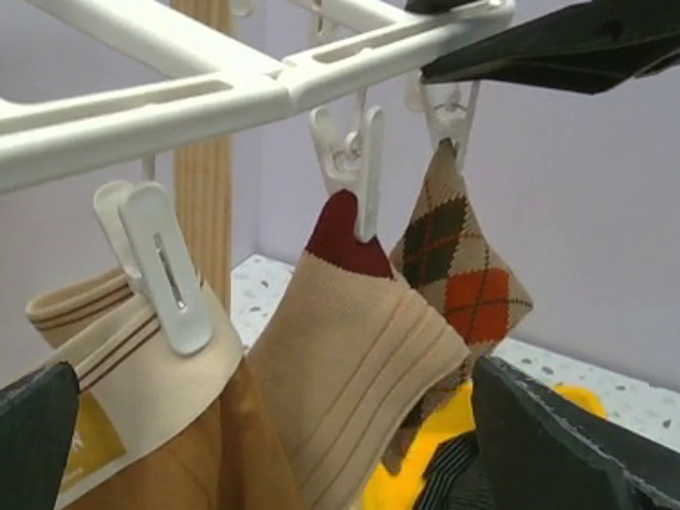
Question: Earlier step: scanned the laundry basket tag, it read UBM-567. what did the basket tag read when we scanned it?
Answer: UBM-567

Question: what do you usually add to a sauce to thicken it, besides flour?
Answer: Cornstarch

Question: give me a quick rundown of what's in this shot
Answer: Socks and an orange-brown garment hang from white clips on a white plastic rack, with dark gripper parts at the edges and something yellow behind.

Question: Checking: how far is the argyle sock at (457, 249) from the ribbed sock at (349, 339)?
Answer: 3.1 in

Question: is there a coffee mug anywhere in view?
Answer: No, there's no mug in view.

